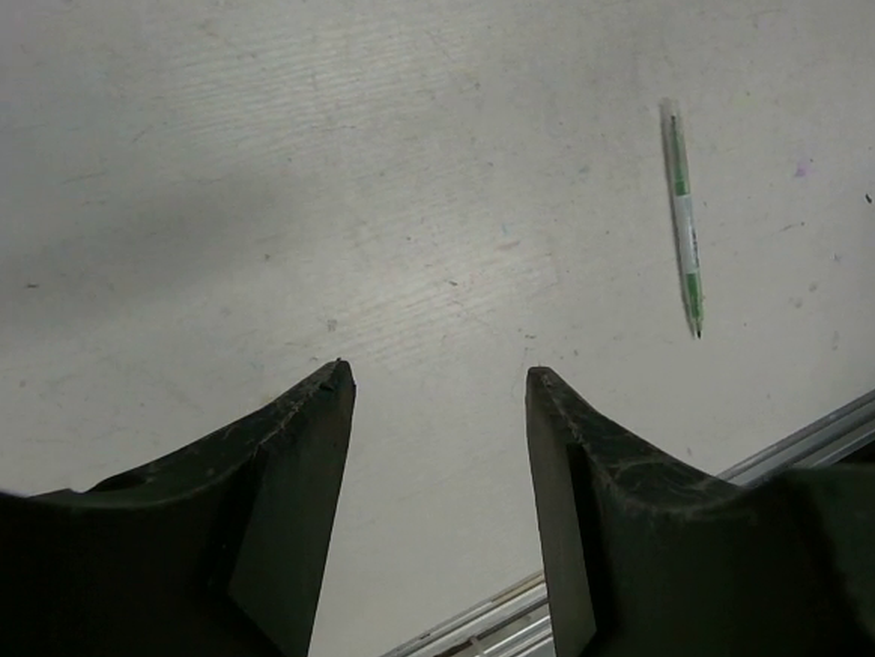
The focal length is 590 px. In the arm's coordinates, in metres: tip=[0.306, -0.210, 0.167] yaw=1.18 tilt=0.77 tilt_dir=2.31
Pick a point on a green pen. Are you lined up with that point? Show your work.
Green pen: pixel (674, 148)
Spot straight below the gripper: (330, 288)
Error right in the picture: about 0.199 m
Error up in the picture: about 0.071 m
Picture right, in the arm's axes = (cos(yaw), sin(yaw)) = (cos(1.18), sin(1.18)) = (0.381, 0.925)
Picture up, in the arm's axes = (-sin(yaw), cos(yaw)) = (-0.925, 0.381)
Move = error right * picture right + error up * picture up = 0.199 * (0.381, 0.925) + 0.071 * (-0.925, 0.381) = (0.010, 0.211) m
New position = tip + move = (0.306, -0.210) + (0.010, 0.211) = (0.316, 0.001) m
Distance to move = sqrt(0.010^2 + 0.211^2) = 0.211 m
Lined up (within 0.02 m)? 0.211 >= 0.02, so no
